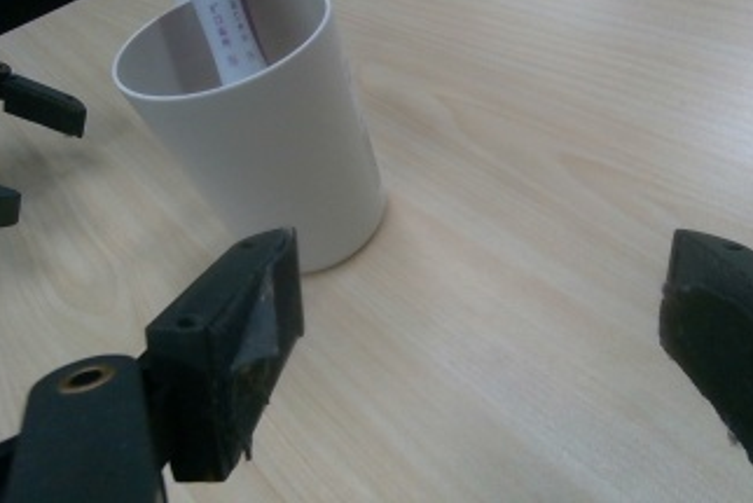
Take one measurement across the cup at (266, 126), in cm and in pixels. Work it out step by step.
Real size ≈ 7.0 cm
Opposite edges: (195, 183), (348, 63)
Apparent size = √((348 - 195)² + (183 - 63)²) = 194 px
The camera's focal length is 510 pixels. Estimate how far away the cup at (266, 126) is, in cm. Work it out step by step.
Depth = focal length × real size / apparent size = 510 × 7.0 / 194 = 18.4 cm
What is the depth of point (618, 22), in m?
0.311
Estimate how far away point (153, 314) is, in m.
0.225
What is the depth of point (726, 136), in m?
0.233
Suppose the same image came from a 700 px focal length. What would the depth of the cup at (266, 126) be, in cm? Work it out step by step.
Depth = focal length × real size / apparent size = 700 × 7.0 / 194 = 25.3 cm
